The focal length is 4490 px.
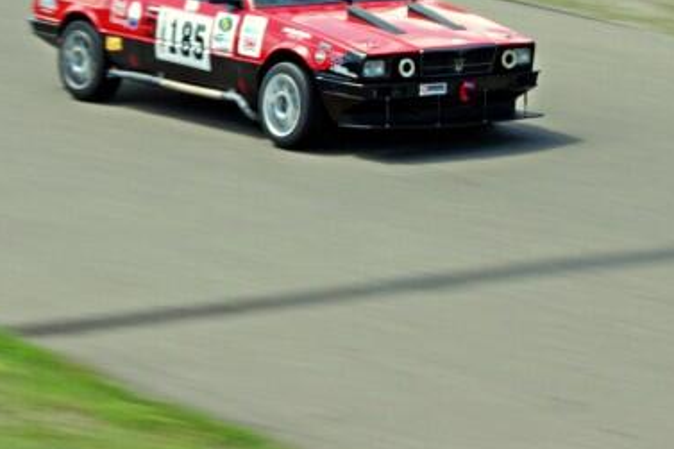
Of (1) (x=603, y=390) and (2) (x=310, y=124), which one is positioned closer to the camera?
(1) (x=603, y=390)

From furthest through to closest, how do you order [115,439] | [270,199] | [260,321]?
[270,199] > [260,321] > [115,439]

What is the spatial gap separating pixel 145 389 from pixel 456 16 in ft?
34.1

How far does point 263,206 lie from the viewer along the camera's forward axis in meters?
26.0

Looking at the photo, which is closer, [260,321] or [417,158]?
[260,321]

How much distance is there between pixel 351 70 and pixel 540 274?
16.0ft

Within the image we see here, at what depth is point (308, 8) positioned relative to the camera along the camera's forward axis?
2945cm

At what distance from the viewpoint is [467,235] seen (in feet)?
81.6

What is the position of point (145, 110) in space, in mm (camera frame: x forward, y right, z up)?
(31442, -1340, 801)

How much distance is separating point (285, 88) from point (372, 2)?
1.46m

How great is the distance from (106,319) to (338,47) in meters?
6.75

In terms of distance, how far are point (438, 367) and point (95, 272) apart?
345 centimetres

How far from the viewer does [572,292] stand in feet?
74.4

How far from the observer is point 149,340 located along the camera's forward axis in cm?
2099

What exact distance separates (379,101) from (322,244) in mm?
3672

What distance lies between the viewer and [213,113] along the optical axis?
103 feet

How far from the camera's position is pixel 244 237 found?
24.6 meters

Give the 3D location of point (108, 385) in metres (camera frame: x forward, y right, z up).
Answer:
(19.60, -1.00, -0.70)

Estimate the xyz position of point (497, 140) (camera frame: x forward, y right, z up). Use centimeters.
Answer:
(2995, 107, 56)

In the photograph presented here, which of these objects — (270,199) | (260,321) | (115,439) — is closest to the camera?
(115,439)

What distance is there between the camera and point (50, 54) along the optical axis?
34793 mm

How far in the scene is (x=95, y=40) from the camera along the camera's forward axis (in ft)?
103
